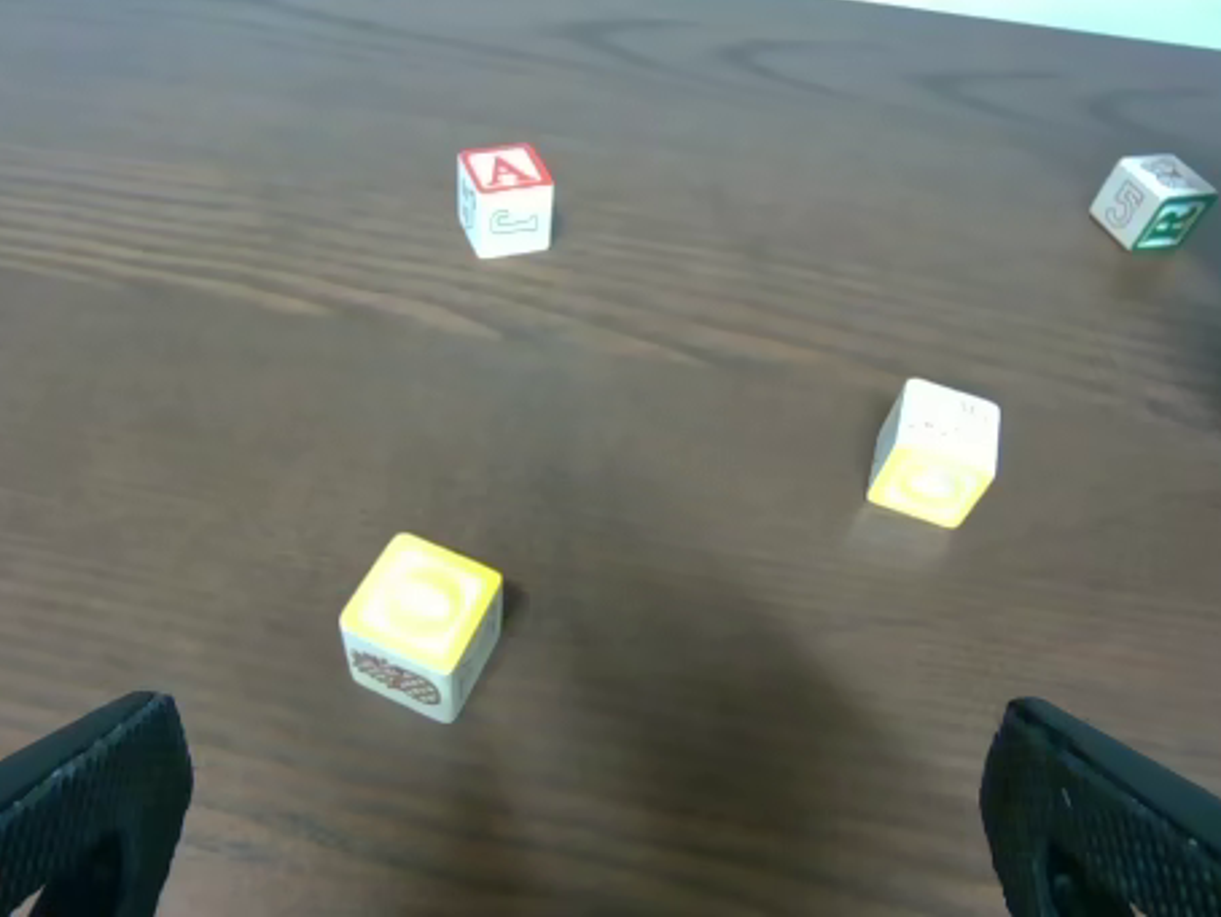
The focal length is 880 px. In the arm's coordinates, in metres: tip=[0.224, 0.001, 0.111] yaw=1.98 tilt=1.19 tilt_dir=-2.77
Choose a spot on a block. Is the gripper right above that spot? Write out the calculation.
Block: at (420, 619)
Where the gripper would land: below the picture
Error right in the picture ≈ -0.027 m
Error up in the picture ≈ 0.066 m
Picture right, in the arm's axes = (cos(yaw), sin(yaw)) = (cos(1.98), sin(1.98)) = (-0.398, 0.917)
Picture up, in the arm's axes = (-sin(yaw), cos(yaw)) = (-0.917, -0.398)
Move = error right × picture right + error up × picture up = -0.027 × (-0.398, 0.917) + 0.066 × (-0.917, -0.398) = (-0.050, -0.051) m
Target = tip + move = (0.224, 0.001) + (-0.050, -0.051) = (0.174, -0.050) m
Distance to move = √((-0.050)² + (-0.051)²) = 0.071 m
Lined up (within 0.02 m)? 0.071 ≥ 0.02, so no
